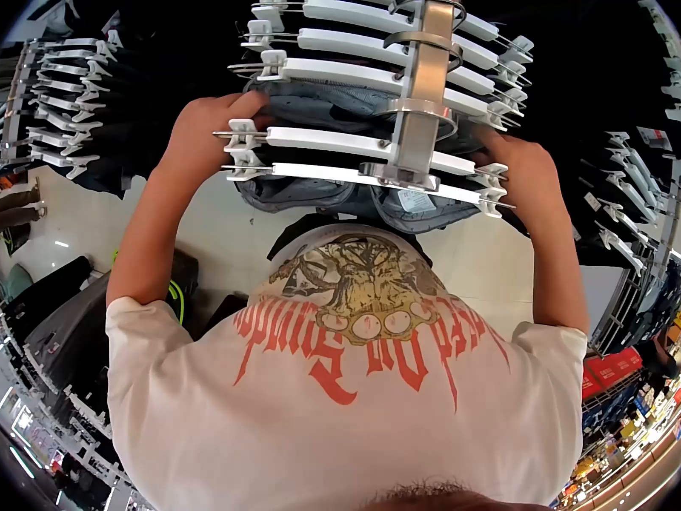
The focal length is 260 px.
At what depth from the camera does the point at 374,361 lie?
19.2 cm

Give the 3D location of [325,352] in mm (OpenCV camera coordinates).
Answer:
(-12, 77, 196)

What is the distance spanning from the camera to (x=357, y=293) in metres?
0.280

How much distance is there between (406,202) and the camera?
0.394 m

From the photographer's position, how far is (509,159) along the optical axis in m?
0.222

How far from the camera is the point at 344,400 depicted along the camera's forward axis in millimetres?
154

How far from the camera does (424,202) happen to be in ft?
1.234

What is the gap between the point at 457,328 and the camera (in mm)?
228

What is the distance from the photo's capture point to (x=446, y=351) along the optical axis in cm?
19.9

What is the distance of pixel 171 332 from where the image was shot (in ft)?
0.814

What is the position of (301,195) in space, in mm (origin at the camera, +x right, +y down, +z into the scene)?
(-60, -91, 388)

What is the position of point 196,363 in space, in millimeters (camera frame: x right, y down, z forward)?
(-128, 97, 192)
